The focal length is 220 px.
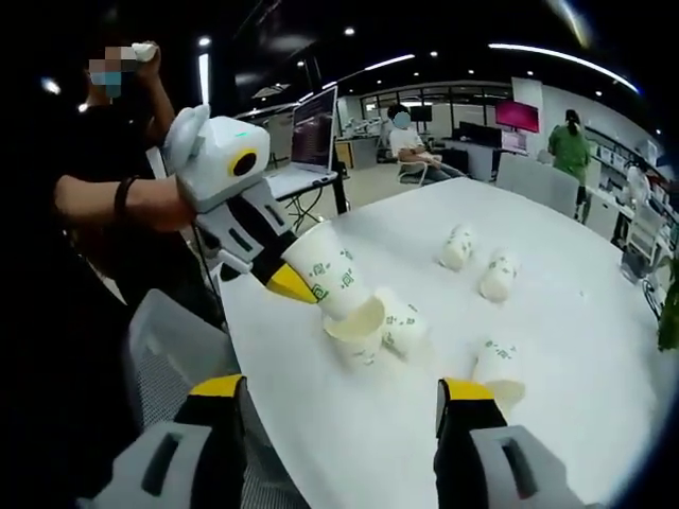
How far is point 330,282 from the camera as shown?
192 millimetres

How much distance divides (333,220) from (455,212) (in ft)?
1.31

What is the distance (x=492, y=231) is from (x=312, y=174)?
0.54 meters

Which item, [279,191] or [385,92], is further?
[385,92]

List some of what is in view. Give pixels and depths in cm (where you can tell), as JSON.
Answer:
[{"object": "white table", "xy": [552, 424]}, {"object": "grey chair", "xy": [170, 339], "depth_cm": 24.0}, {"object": "laptop", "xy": [312, 127], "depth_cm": 56.8}, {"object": "cup", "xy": [331, 271], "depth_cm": 19.1}]

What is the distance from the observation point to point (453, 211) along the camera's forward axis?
648 millimetres

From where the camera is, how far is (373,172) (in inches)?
169.60

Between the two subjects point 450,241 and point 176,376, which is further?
point 450,241

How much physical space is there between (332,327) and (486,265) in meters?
0.38

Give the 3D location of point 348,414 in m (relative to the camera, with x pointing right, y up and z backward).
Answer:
(0.010, -0.173, -0.234)

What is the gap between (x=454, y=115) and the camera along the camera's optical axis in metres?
3.73

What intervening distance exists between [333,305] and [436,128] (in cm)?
578.0

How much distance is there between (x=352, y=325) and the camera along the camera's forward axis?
0.23 m

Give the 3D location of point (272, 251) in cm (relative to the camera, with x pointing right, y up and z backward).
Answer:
(-6.1, 1.8, -19.4)

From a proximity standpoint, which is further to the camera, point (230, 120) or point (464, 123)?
point (464, 123)

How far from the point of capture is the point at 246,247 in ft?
0.59

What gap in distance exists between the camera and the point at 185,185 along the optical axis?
13.8 centimetres

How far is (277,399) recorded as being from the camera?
25.9 cm
